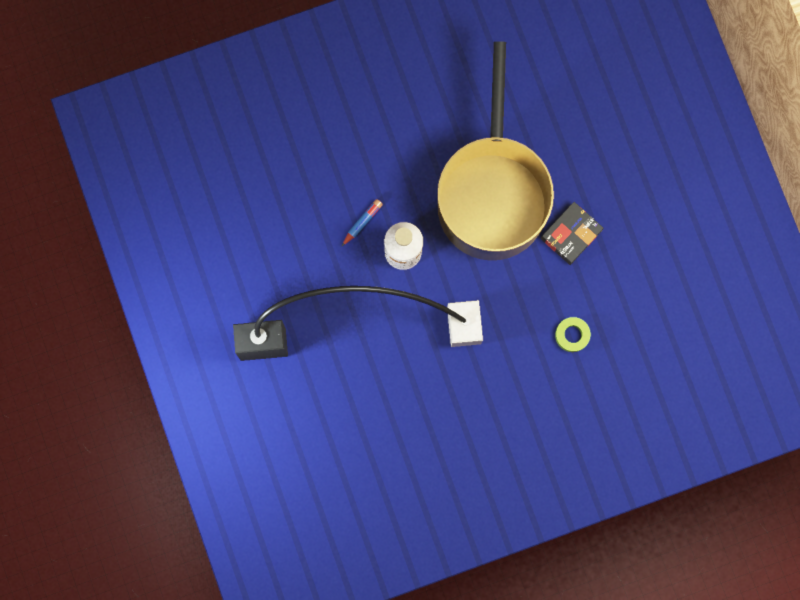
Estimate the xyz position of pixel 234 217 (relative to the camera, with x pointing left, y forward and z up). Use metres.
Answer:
(0.296, 3.197, 0.147)

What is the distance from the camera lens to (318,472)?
10.273 ft

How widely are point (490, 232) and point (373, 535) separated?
0.574 meters

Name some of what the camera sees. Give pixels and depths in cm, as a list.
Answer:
- box (572, 233): 316.7 cm
- pot (494, 187): 320.4 cm

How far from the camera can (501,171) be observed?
10.525 feet

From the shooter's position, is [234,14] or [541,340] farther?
[234,14]

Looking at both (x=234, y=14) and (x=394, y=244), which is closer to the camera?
(x=394, y=244)

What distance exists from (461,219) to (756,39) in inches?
23.58

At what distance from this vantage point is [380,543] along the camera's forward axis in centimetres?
311.4

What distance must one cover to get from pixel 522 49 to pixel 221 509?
98.6 centimetres

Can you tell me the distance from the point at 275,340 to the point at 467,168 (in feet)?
1.576

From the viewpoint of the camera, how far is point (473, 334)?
3.107m

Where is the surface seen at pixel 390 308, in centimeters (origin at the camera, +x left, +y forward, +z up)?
(1.7, 317.5, -1.5)

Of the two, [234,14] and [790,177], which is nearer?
[790,177]

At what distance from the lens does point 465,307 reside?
122.61 inches

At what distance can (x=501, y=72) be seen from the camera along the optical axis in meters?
3.100

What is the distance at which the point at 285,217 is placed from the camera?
3.197 metres

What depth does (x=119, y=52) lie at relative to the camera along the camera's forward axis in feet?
13.329
